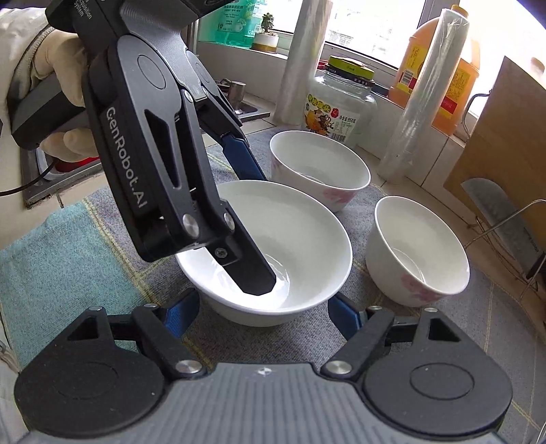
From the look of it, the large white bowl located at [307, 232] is 7.2 inches from the camera.
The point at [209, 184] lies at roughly 3.5 inches from the camera.
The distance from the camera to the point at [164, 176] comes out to 2.4 inches.
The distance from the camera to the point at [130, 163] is 2.4 inches.
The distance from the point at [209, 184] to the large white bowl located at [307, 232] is 4.3 inches.
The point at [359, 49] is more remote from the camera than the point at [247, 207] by 10.1 inches.
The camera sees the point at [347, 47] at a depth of 18.0 inches.
